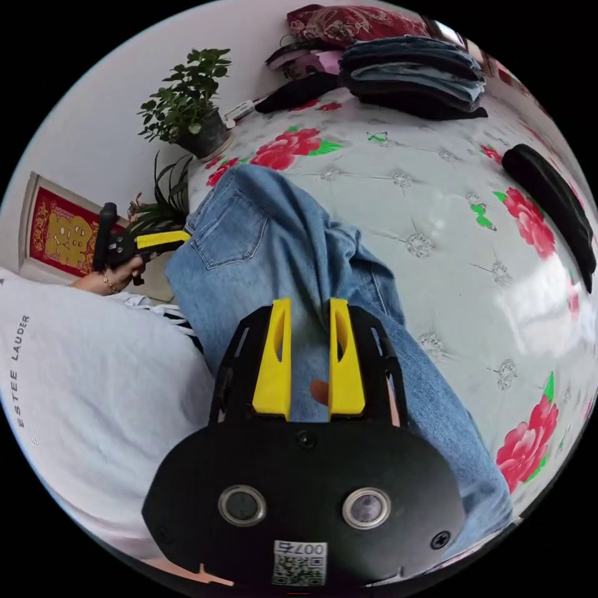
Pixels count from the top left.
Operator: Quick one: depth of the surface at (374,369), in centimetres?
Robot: 7.1 centimeters
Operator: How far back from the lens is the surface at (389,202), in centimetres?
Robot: 20.8 centimeters
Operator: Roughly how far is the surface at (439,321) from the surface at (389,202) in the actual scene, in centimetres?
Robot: 17.5 centimeters
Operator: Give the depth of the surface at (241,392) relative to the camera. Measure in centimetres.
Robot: 6.4 centimeters
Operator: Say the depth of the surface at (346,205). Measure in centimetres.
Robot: 23.3 centimeters
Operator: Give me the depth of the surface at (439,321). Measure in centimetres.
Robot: 15.8 centimeters
